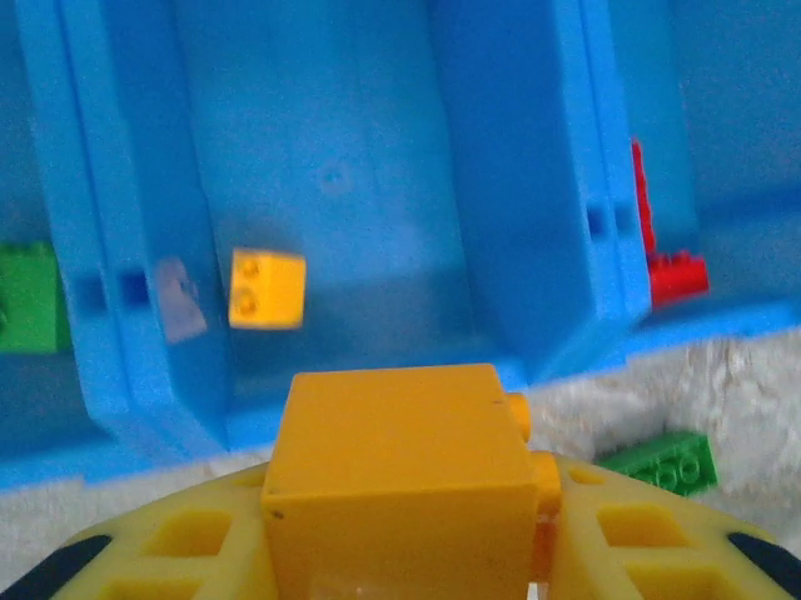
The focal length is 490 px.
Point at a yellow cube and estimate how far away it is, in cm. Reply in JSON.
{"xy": [268, 280], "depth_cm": 21.5}
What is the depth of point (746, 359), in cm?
31.3
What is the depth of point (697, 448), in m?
0.28
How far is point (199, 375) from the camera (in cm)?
16.8
